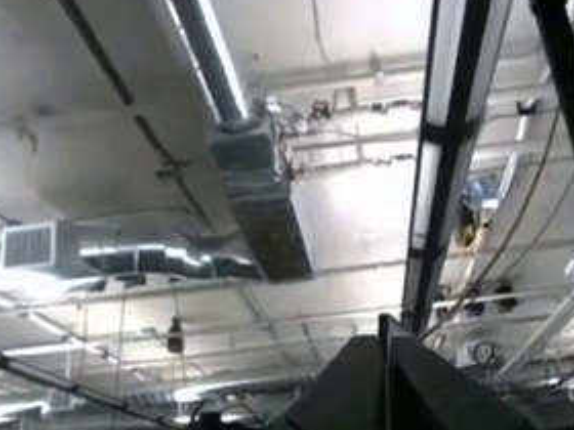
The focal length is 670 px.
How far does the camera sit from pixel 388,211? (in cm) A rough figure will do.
Its depth is about 380 centimeters.

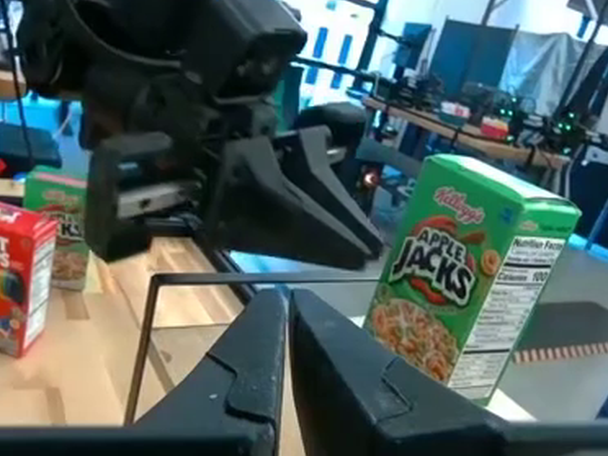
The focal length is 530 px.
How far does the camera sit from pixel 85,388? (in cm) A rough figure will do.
Its depth is about 43 centimeters.

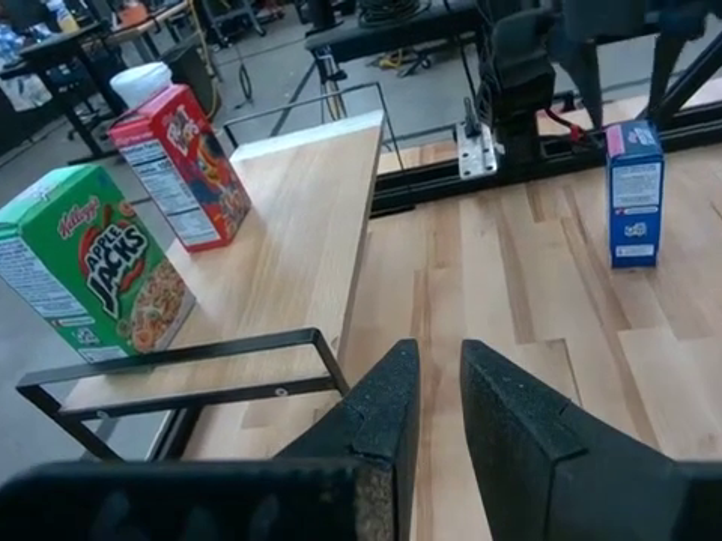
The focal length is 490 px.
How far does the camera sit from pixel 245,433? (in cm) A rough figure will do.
Its depth is about 46 centimeters.

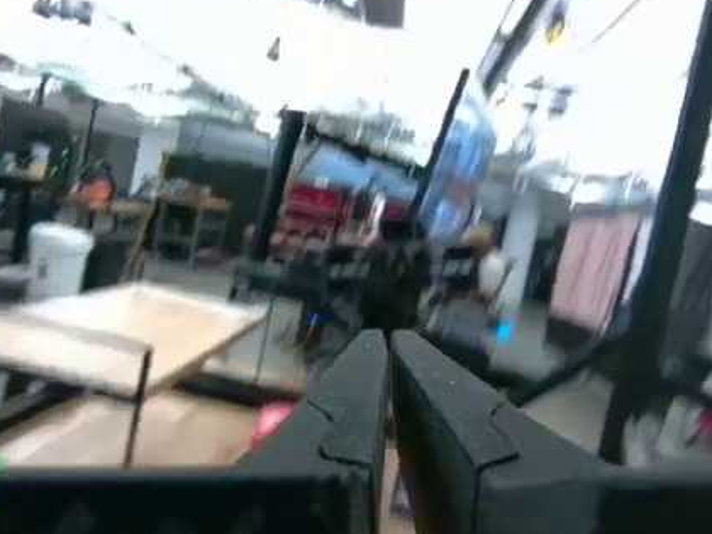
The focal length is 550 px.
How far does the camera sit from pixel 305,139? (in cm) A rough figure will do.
Its depth is about 134 centimeters.

